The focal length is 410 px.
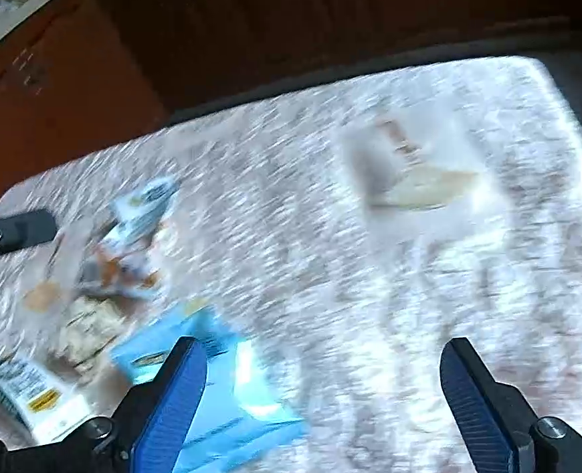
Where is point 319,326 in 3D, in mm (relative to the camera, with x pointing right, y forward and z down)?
(16, 240, 53)

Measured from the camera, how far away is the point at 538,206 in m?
0.23

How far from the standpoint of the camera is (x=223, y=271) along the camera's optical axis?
0.30 meters

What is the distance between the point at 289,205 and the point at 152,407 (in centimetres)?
24.2

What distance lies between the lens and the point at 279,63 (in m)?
1.36

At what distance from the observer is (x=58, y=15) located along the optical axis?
3.342 ft

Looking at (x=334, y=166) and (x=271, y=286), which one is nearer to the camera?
(x=271, y=286)

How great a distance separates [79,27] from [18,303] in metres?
1.12

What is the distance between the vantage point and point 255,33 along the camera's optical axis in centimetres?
127.2

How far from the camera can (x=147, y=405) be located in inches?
3.40

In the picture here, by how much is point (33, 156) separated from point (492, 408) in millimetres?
1176

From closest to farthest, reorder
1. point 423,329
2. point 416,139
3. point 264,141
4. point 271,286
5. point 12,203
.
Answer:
point 423,329 → point 271,286 → point 416,139 → point 264,141 → point 12,203

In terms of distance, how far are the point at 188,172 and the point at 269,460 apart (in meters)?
0.29

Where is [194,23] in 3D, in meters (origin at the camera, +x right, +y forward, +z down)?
(-0.337, 1.246, -0.723)

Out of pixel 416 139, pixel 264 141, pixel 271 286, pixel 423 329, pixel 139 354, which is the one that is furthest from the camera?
pixel 264 141

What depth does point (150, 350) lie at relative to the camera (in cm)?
24.3

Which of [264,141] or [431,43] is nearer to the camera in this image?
[264,141]

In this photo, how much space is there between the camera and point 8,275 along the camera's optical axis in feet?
1.43

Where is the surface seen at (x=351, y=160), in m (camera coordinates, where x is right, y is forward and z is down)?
(0.048, 0.322, -0.061)

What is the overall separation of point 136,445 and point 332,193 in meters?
0.25

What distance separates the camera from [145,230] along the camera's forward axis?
339 mm

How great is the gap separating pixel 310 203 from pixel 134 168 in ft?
0.81

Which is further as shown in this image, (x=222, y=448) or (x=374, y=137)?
(x=374, y=137)
